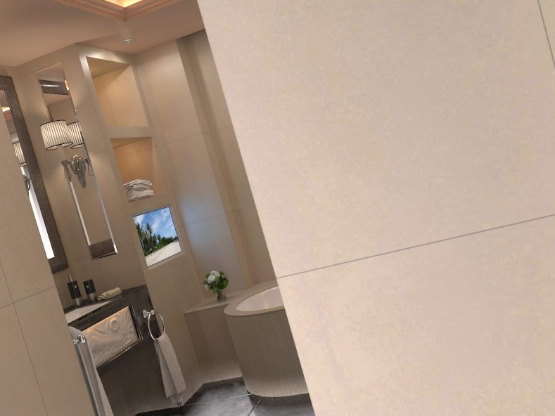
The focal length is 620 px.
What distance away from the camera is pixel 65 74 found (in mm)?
4091

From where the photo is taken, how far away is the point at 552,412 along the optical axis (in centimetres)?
84

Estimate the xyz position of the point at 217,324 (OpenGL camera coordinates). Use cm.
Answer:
(-43, -83, -444)

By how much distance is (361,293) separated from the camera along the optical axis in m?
0.89

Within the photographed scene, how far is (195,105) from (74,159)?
1029 mm

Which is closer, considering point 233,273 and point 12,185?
point 12,185

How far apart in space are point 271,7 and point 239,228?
4.03m

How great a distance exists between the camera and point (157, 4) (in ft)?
12.6

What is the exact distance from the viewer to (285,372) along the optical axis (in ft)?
12.4

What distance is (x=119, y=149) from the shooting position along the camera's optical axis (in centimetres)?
482

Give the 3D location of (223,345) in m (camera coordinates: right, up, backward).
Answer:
(-0.39, -0.98, -4.45)

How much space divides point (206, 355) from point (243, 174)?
138 centimetres

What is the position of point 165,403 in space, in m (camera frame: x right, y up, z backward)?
(-0.76, -1.32, -4.20)

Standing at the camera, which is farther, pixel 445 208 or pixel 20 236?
pixel 20 236

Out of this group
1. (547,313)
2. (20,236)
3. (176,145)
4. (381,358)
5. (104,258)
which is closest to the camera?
(547,313)

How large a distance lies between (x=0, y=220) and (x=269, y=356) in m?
2.29

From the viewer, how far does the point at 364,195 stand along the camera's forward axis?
875 millimetres

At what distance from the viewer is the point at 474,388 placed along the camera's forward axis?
868 mm

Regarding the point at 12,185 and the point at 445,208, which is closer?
the point at 445,208

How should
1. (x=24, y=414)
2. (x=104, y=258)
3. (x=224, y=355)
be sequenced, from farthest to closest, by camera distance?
(x=224, y=355), (x=104, y=258), (x=24, y=414)

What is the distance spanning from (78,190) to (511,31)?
12.3 ft

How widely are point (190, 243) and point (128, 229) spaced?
31.5 inches

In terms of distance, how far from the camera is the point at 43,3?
3.22 m
